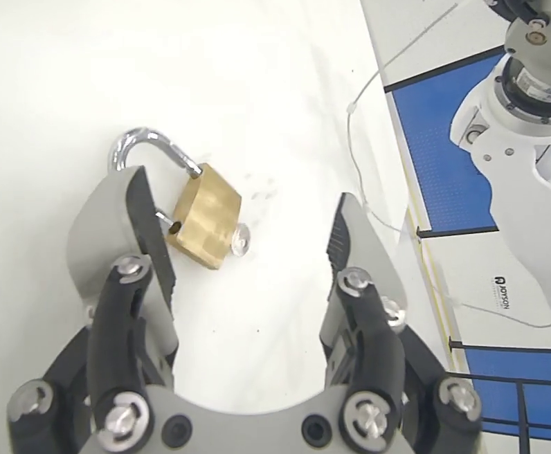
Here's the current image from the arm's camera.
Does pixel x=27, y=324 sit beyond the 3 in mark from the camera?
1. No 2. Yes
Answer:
2. Yes
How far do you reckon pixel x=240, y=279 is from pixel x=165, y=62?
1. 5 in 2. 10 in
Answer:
1. 5 in
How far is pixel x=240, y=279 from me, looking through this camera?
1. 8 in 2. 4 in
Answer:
1. 8 in
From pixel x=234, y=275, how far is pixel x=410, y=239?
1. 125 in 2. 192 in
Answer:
1. 125 in
